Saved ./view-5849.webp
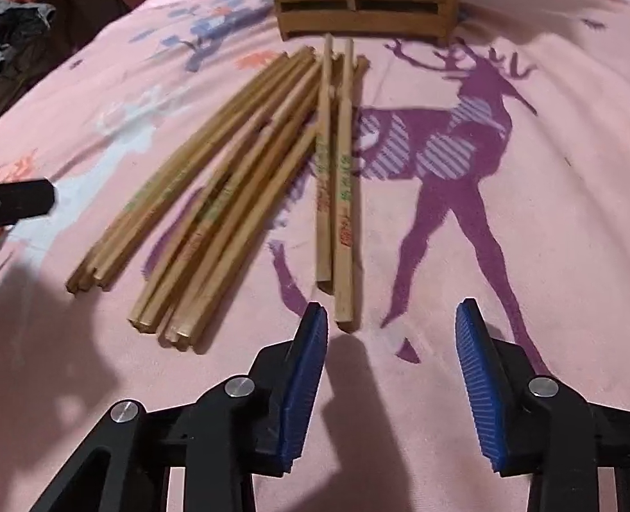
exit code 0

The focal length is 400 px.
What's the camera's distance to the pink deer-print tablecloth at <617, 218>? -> ~12.7 centimetres
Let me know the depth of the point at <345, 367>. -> ~12.7 centimetres
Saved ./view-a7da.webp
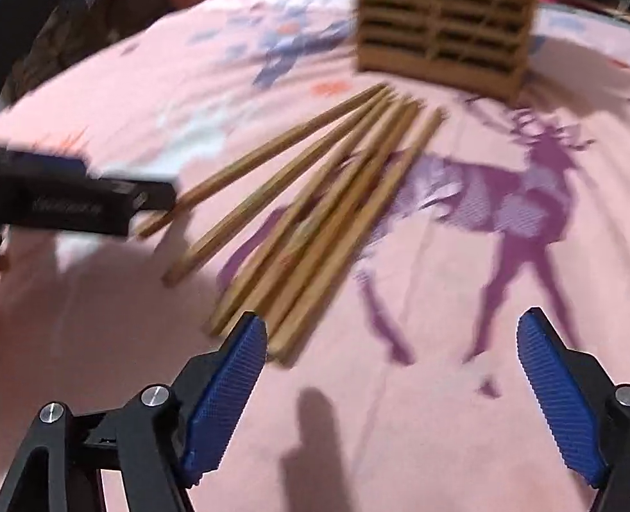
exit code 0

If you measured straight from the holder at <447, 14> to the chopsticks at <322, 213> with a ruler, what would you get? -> ~18.4 centimetres
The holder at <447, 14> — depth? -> ~23.8 centimetres
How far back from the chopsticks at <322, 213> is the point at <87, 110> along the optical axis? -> ~12.7 centimetres
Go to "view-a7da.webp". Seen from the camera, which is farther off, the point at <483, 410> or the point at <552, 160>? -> the point at <552, 160>
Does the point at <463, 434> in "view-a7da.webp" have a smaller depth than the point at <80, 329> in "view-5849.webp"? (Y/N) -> Y
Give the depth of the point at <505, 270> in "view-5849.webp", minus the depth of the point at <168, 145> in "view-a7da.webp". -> -12.4 centimetres
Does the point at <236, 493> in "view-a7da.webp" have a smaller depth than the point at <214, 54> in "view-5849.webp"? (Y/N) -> Y
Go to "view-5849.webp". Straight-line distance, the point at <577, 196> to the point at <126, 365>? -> ~20.0 centimetres
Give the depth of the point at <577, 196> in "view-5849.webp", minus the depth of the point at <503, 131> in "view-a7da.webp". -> -9.6 centimetres
